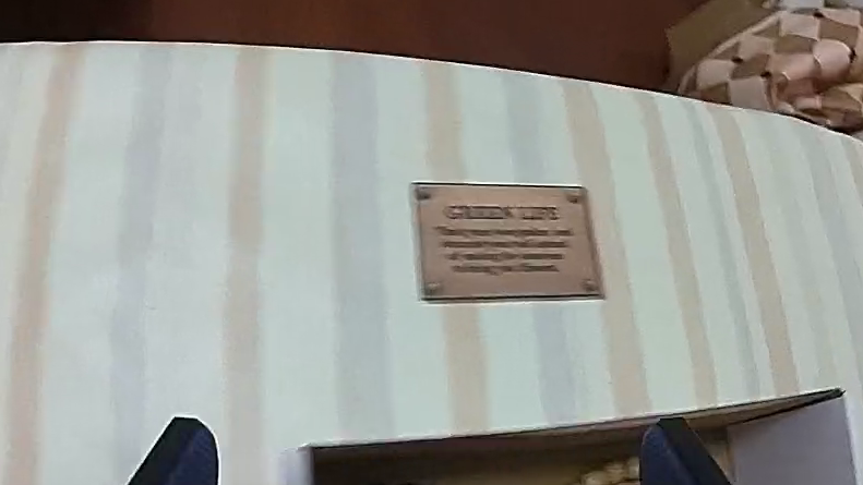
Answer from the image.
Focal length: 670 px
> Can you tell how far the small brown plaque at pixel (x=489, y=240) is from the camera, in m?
about 0.261 metres
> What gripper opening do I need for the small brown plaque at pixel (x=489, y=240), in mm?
about 47 millimetres
